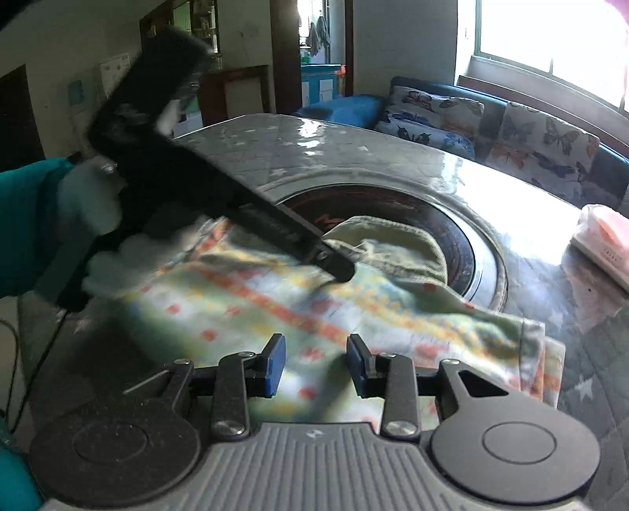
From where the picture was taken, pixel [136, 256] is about 14.8 centimetres away.
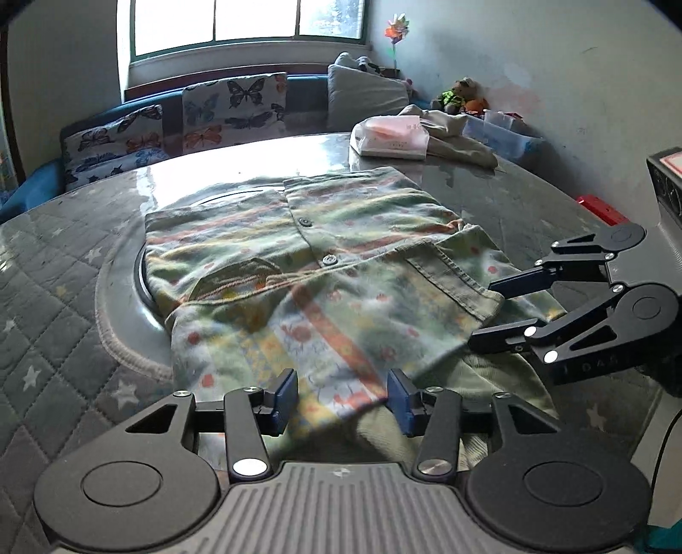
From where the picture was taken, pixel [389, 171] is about 41.5 centimetres away.
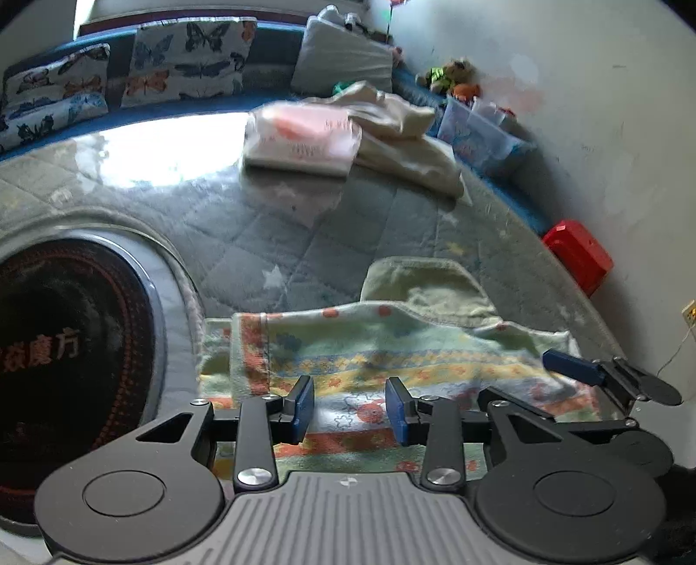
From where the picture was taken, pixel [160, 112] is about 101.2 centimetres away.
